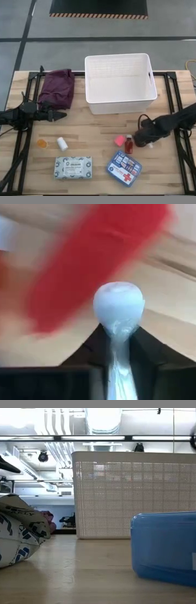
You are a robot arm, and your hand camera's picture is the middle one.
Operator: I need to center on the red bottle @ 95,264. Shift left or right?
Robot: Left
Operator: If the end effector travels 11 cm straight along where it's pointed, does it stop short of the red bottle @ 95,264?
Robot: No
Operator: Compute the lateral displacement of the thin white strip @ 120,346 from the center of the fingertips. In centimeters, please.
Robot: Left by 0.3 cm
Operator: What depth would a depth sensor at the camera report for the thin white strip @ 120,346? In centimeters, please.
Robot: 9.4 cm
